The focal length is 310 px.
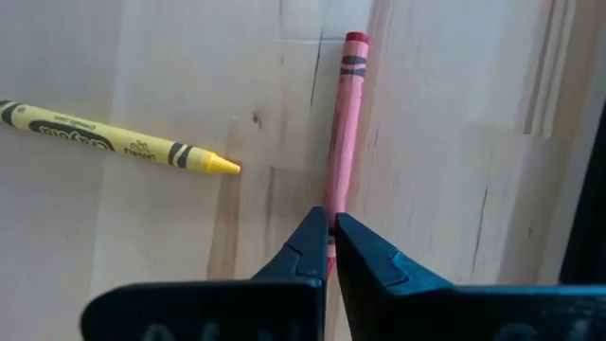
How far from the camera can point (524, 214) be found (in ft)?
0.41

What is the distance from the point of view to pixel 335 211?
0.357ft

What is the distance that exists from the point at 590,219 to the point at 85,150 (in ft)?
0.66

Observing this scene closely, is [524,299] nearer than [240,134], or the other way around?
[524,299]

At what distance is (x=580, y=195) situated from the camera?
0.12m

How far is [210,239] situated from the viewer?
0.12 metres

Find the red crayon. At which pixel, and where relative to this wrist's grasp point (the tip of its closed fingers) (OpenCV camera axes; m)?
(344,123), offset (0.002, -0.035, 0.000)

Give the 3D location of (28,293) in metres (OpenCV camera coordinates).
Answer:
(-0.111, 0.049, 0.122)

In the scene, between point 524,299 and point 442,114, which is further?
point 442,114

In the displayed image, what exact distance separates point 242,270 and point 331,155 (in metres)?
0.06

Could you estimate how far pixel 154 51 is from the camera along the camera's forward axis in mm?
113

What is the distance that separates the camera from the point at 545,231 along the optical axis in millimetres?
124

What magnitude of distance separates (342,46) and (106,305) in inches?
4.22

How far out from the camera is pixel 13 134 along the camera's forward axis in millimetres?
115

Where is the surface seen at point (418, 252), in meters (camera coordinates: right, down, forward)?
(0.045, 0.033, 0.124)

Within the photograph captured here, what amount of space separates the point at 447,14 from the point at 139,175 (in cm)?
13.2

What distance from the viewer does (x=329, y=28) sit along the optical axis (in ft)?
0.37
